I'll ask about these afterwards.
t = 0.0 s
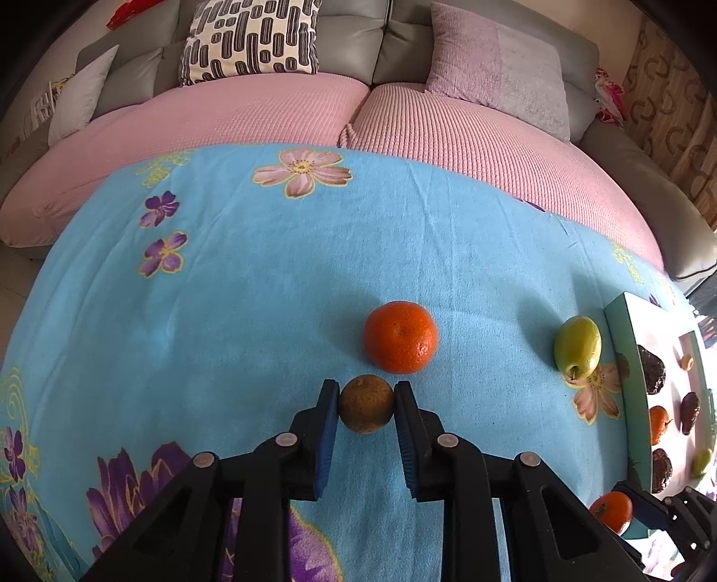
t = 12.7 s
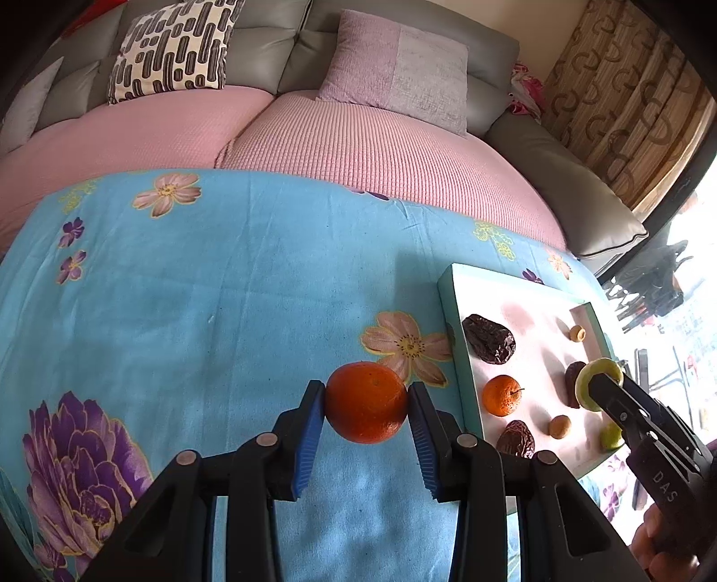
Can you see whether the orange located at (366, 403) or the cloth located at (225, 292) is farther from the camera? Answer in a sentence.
Between the orange located at (366, 403) and the cloth located at (225, 292), the one lying at greater depth is the cloth.
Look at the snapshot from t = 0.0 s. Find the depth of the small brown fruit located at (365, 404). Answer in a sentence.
The camera's distance to the small brown fruit located at (365, 404) comes out to 0.111 meters.
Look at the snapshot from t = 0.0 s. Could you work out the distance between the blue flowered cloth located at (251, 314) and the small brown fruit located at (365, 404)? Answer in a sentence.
The blue flowered cloth located at (251, 314) and the small brown fruit located at (365, 404) are 0.086 meters apart.
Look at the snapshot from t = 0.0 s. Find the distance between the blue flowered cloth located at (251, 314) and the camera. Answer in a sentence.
The depth at the blue flowered cloth located at (251, 314) is 0.151 meters.
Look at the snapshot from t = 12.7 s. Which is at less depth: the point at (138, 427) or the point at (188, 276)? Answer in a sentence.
Of the point at (138, 427) and the point at (188, 276), the lower depth value goes to the point at (138, 427).
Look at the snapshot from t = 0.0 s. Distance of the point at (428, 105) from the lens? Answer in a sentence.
The distance from the camera to the point at (428, 105) is 0.394 meters.
